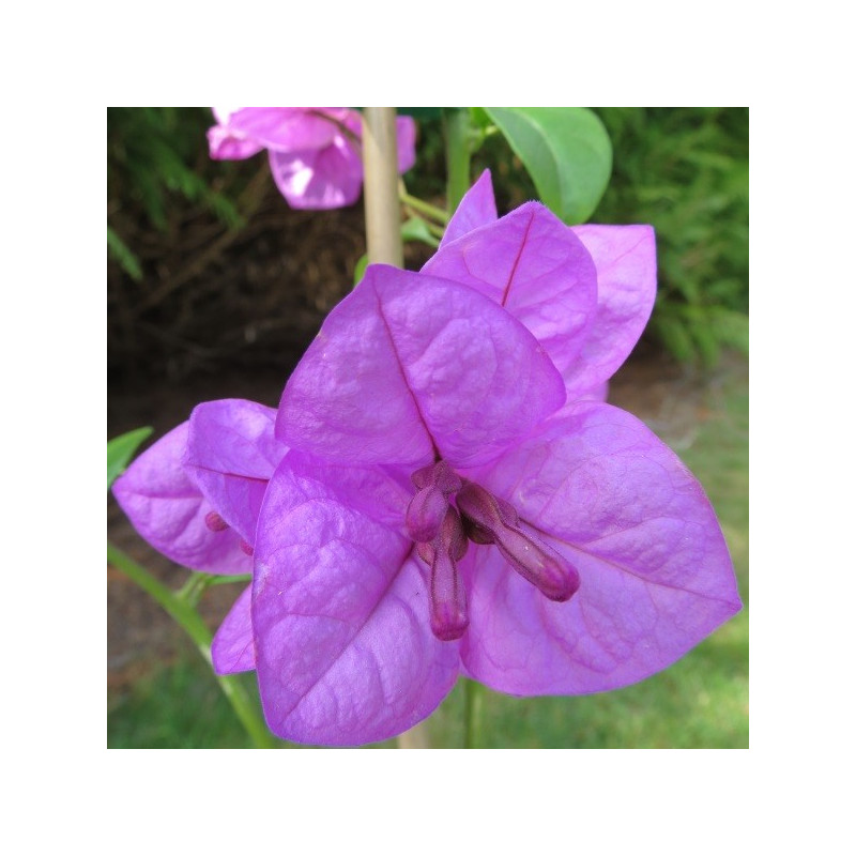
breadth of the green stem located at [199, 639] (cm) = 0.3
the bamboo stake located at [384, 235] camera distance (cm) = 16.8
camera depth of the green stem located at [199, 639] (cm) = 19.6
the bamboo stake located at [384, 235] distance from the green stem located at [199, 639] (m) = 0.068
